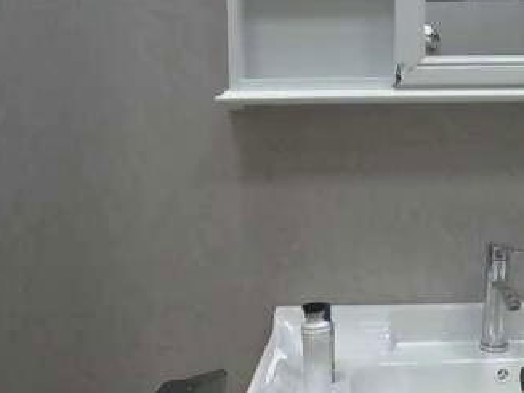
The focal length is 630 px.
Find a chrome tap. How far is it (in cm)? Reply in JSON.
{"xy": [502, 299], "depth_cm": 101.0}
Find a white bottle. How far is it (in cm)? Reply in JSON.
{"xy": [316, 331], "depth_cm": 80.6}
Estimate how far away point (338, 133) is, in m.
1.115
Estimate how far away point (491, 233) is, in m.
1.139
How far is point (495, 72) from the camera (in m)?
0.998
